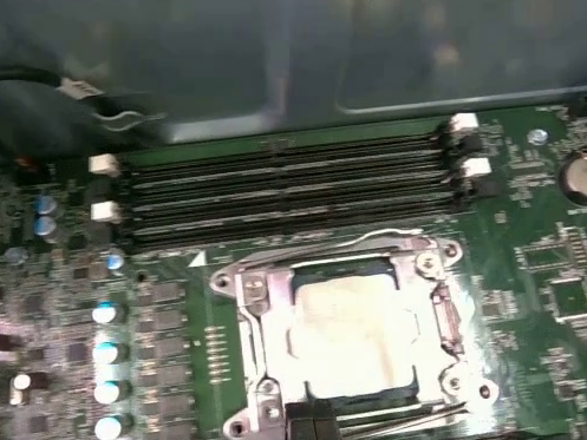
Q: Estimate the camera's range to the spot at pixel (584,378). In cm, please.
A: 18.1 cm
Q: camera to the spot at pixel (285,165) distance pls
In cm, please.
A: 20.1 cm
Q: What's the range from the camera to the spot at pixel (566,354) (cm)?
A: 18.3 cm
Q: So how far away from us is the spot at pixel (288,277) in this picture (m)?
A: 0.182 m
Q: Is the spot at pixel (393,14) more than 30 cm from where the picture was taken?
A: no
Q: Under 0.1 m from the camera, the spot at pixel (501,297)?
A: no
